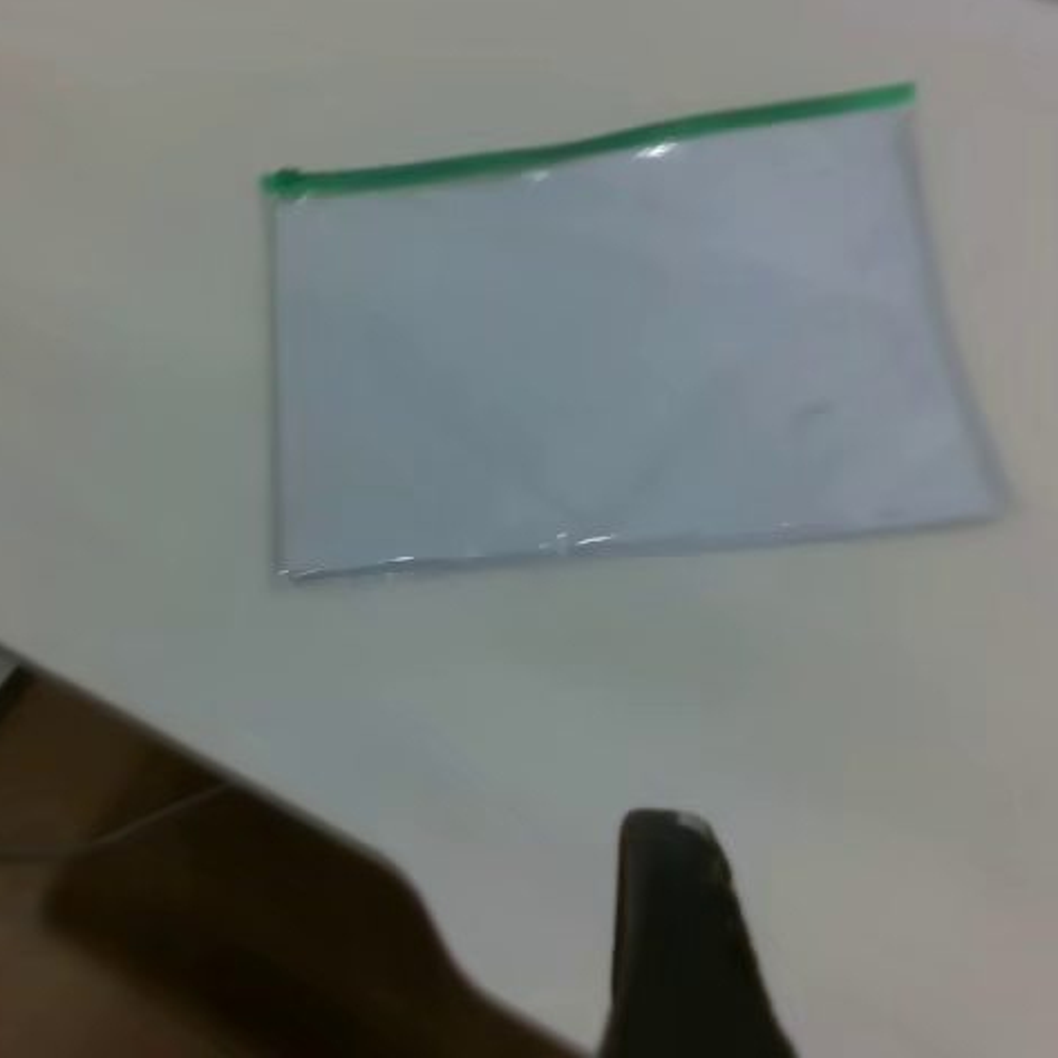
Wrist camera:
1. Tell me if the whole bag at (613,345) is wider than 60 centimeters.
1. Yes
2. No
2. No
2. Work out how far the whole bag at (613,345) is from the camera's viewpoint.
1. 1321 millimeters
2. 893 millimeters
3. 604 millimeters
3. 604 millimeters
